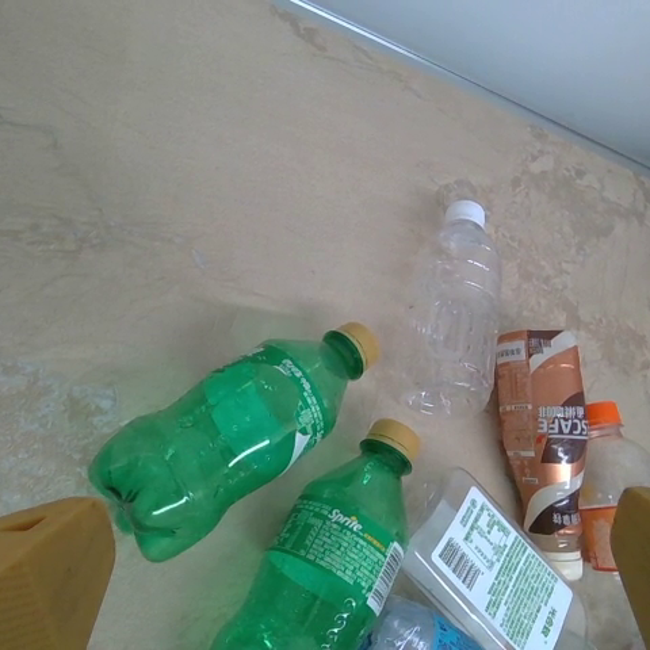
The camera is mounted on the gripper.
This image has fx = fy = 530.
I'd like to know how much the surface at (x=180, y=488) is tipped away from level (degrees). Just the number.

14

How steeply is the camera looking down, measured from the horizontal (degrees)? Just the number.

56

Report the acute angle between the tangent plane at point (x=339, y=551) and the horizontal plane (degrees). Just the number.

21

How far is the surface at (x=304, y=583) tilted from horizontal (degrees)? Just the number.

41

